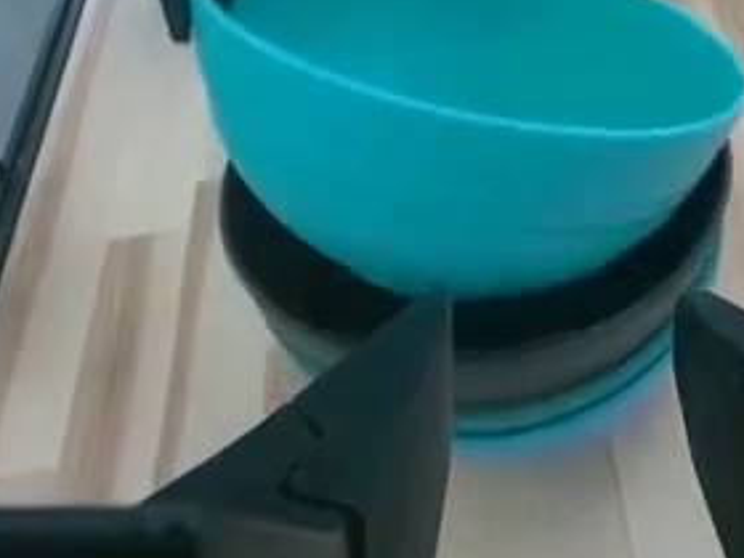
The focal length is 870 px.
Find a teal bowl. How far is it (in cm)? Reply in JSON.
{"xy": [498, 182], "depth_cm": 17.7}
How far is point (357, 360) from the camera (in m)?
0.085
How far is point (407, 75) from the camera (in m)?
0.286
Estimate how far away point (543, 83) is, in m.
0.286
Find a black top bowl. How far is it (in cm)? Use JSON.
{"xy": [540, 341], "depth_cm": 20.1}
